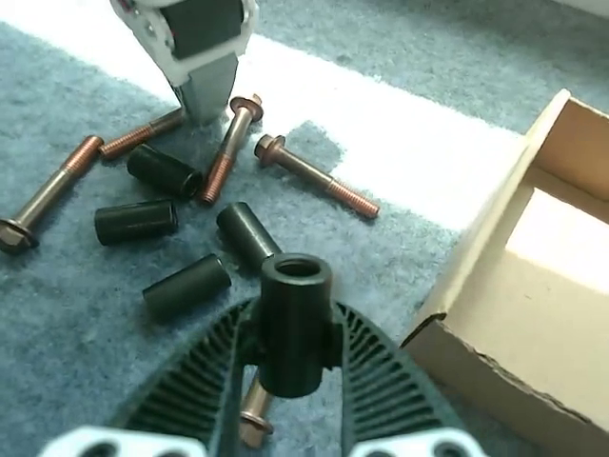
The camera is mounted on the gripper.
- physical length of the held sleeve at (297,287): 38mm
- width of the held sleeve at (297,287) in scene: 20mm
- the held sleeve at (297,287) observed depth: 107mm
